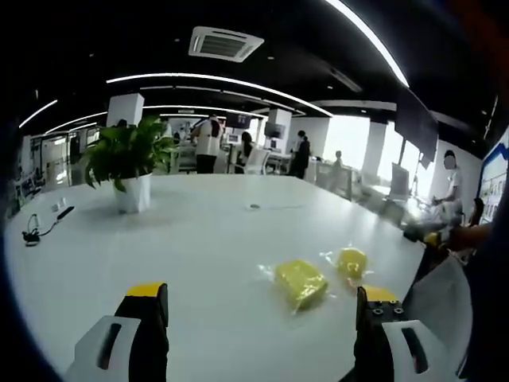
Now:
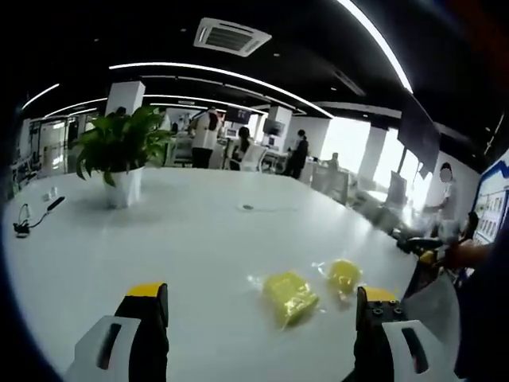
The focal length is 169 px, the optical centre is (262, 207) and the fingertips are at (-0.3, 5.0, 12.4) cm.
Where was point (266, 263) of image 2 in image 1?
[275, 256]
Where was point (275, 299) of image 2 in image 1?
[286, 285]
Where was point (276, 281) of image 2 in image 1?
[286, 268]
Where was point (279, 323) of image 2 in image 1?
[291, 308]
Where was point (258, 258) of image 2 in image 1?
[267, 250]
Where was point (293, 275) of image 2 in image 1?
[302, 263]
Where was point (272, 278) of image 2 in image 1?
[282, 266]
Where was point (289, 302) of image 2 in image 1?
[299, 288]
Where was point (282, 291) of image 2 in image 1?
[293, 277]
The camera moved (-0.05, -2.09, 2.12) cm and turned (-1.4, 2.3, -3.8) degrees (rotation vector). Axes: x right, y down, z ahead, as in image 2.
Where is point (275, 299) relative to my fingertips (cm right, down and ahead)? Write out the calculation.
In image 1: (286, 285)
Lens distortion: too large to triangulate
Depth ≈ 25.7 cm
Right of the camera ≈ 2.2 cm
Down from the camera ≈ 15.8 cm
Offset = (right, down, depth) − fingertips = (2.2, 15.8, 25.7) − (-0.3, 5.0, 12.4) = (2.5, 10.8, 13.3) cm
Is that point where the fingertips would close? no
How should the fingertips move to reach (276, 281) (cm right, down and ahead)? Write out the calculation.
In image 1: (286, 268)
Lens distortion: small
With the camera's turn undone = (286, 268) rotated by (1.4, -2.3, 3.8) degrees = (275, 264)
Disparity in y = 264 − 281 = -17 px
Pixels from centre = 264 − 207 = 57 px
Depth = (focal length × move down − pixels from centre × move ahead) ÷ disparity = (169 × (-2.09) − 57 × 2.12) ÷ (-17) = (-353.21 − 120.84) ÷ (-17) = -474.05 ÷ (-17) = 27.9 cm
Right of the camera ≈ 2.4 cm
Down from the camera ≈ 13.2 cm
Offset = (right, down, depth) − fingertips = (2.4, 13.2, 27.9) − (-0.3, 5.0, 12.4) = (2.7, 8.2, 15.5) cm
Is that point where the fingertips would close? no
